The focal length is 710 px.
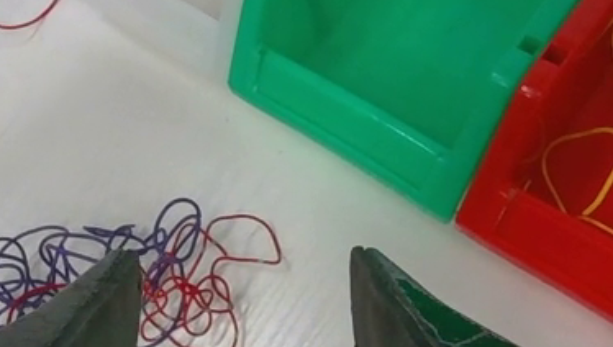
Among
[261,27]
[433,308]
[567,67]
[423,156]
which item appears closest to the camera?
[433,308]

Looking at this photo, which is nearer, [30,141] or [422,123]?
[422,123]

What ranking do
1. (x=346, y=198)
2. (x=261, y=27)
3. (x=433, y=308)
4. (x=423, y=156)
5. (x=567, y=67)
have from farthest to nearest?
(x=346, y=198) > (x=261, y=27) > (x=423, y=156) > (x=567, y=67) > (x=433, y=308)

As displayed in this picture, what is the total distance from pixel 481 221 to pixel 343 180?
7.7 centimetres

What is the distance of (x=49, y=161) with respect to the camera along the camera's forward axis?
369 millimetres

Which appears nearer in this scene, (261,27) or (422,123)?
(261,27)

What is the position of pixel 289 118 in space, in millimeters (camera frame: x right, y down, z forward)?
(-8, -24, 315)

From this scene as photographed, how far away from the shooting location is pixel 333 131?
1.005 feet

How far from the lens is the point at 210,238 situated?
33.2cm

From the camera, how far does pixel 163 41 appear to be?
0.353 metres

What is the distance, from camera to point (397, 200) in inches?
12.75

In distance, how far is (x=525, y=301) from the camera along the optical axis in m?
0.296

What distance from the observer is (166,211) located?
344 millimetres

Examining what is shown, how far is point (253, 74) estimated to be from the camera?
318 millimetres

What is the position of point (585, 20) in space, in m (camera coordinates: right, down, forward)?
(0.096, -0.053, 0.254)

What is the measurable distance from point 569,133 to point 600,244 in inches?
2.50

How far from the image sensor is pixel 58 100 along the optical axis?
0.384 meters

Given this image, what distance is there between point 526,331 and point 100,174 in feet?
0.708

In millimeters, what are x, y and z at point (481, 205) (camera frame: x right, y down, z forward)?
(65, 12, 273)

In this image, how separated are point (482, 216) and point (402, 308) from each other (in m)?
0.176

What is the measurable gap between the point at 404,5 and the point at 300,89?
0.291ft

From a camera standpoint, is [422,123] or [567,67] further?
[422,123]
